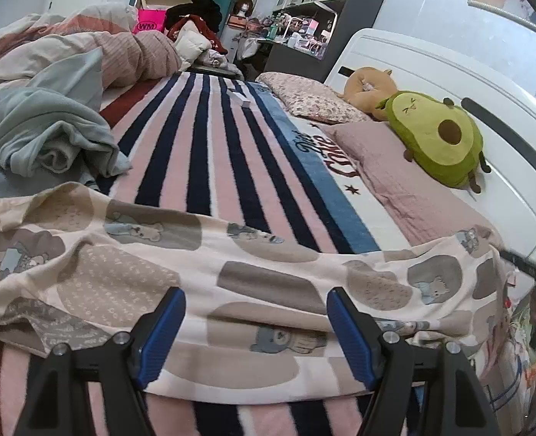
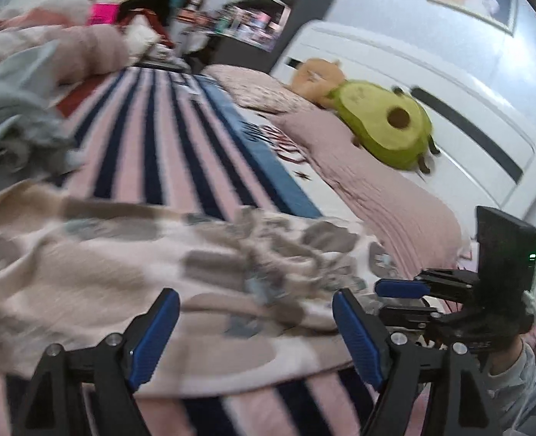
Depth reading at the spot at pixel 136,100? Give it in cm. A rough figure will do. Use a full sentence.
The distance from the camera to the spot at pixel 136,100 is 51 centimeters.
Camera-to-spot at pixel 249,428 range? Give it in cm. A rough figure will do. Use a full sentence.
Along the camera's viewing axis, the spot at pixel 249,428 is 12 centimeters out.
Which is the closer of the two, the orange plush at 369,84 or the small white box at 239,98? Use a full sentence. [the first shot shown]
When the orange plush at 369,84 and the small white box at 239,98 are compared by distance to the camera, the closer is the small white box.
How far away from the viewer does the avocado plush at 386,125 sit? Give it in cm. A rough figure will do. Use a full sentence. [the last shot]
The distance between the camera and the avocado plush at 386,125 comes out to 63 centimeters.
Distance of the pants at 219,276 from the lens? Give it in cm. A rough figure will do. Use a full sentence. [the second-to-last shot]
The z-distance from the camera to the pants at 219,276 is 21 centimeters.
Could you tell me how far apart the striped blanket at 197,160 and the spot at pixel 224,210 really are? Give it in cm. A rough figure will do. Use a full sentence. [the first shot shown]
A string stretched from the striped blanket at 197,160 to the spot at pixel 224,210 would measure 13 centimeters.
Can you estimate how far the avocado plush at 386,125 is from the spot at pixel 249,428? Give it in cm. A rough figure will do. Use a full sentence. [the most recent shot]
Measured point to point, the spot at pixel 249,428 and the avocado plush at 386,125 are 77 centimeters apart.
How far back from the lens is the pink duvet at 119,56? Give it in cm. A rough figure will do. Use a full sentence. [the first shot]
From the lens, the pink duvet at 119,56 is about 43 centimeters away.
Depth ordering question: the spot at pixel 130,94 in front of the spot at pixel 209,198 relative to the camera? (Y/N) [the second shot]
N.
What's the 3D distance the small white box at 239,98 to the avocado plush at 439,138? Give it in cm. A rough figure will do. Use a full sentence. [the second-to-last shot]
Between the small white box at 239,98 and the avocado plush at 439,138, the distance is 66 centimeters.
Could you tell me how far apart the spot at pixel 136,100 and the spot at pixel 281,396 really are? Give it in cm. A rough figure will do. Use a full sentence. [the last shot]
As the crow flies, the spot at pixel 136,100 to the spot at pixel 281,396 is 69 centimeters.
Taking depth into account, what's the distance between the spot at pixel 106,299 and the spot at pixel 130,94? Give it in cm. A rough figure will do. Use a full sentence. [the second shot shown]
The vector from the spot at pixel 106,299 to the spot at pixel 130,94 has a length of 64 centimeters.
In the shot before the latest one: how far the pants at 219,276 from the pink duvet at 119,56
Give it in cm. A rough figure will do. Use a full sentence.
The pants at 219,276 and the pink duvet at 119,56 are 65 centimeters apart.
